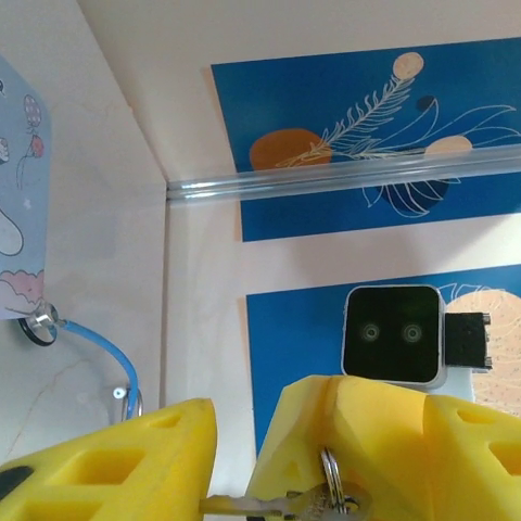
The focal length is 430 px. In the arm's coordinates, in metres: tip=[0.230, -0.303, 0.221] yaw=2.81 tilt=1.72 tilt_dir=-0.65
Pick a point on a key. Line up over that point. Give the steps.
Key: at (308, 505)
Where the gripper would land: (318, 418)
Gap right in the image ≈ 0.014 m (measured parallel to the ground, though from here the point appears left of the landing spot)
Gap up in the image ≈ 0.010 m (measured parallel to the ground, though from here the point appears below the landing spot)
Image right, in the arm's axes = (cos(yaw), sin(yaw)) = (cos(2.81), sin(2.81)) = (-0.946, 0.326)
Image up, in the arm's axes = (-sin(yaw), cos(yaw)) = (-0.326, -0.946)
Move = gap right · image right + gap up · image up = 0.014 · (-0.946, 0.326) + 0.010 · (-0.326, -0.946) = (-0.017, -0.005) m
Target = tip + move = (0.230, -0.303) + (-0.017, -0.005) = (0.213, -0.308) m
Distance to move = √((-0.017)² + (-0.005)²) = 0.018 m
Lined up before moving (within 0.02 m)? 0.018 < 0.02, so yes
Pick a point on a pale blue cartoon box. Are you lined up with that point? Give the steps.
Pale blue cartoon box: at (4, 114)
Where the gripper would land: (318, 418)
Gap right in the image ≈ -0.181 m
Gap up in the image ≈ -0.001 m
Image right, in the arm's axes = (cos(yaw), sin(yaw)) = (cos(2.81), sin(2.81)) = (-0.946, 0.326)
Image up, in the arm's axes = (-sin(yaw), cos(yaw)) = (-0.326, -0.946)
Move = gap right · image right + gap up · image up = -0.181 · (-0.946, 0.326) + (-0.001) · (-0.326, -0.946) = (0.172, -0.058) m
Target = tip + move = (0.230, -0.303) + (0.172, -0.058) = (0.402, -0.361) m
Distance to move = √(0.172² + (-0.058)²) = 0.182 m
Lined up (within 0.02 m)? 0.182 ≥ 0.02, so no
